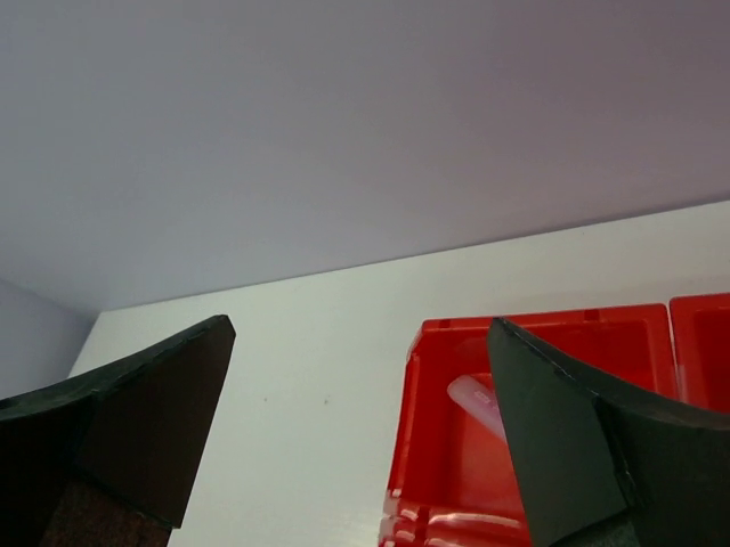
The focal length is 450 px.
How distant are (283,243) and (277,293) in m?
0.095

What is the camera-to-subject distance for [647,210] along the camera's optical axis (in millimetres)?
333

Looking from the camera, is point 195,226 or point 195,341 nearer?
point 195,341

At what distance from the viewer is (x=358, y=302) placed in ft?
1.495

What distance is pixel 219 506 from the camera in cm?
42.1

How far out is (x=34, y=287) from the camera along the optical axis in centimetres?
72.2

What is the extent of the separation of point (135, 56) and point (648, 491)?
345 millimetres

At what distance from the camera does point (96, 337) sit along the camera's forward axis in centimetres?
76.0

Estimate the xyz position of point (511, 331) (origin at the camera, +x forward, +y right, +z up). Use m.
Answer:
(0.128, 0.039, -0.017)

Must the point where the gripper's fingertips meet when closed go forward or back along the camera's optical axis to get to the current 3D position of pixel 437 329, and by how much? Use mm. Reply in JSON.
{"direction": "forward", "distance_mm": 144}

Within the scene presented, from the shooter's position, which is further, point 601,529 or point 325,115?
point 325,115

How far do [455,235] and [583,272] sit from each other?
0.113 m

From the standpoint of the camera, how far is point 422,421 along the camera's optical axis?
0.316 meters

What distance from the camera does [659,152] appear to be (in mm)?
286

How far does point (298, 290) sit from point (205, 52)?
0.289m

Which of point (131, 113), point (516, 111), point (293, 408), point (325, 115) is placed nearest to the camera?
point (516, 111)

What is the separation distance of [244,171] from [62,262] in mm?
409

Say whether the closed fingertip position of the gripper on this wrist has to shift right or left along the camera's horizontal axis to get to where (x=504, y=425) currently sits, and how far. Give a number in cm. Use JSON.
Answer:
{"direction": "right", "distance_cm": 4.4}

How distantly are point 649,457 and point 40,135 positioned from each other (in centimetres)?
47.2

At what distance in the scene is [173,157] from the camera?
0.375 meters

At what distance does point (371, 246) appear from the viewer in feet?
1.452

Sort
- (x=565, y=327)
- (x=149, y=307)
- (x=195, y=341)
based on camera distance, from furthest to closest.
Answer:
(x=149, y=307), (x=565, y=327), (x=195, y=341)

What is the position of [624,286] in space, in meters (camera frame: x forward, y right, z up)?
(0.315, 0.177, -0.011)

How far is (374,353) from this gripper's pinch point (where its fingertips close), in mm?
268

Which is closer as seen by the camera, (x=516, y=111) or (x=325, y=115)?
(x=516, y=111)

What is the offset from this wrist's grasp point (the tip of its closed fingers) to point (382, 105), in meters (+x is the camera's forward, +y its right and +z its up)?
(0.143, 0.011, 0.127)

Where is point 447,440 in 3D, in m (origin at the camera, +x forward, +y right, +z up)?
(0.326, 0.053, -0.124)
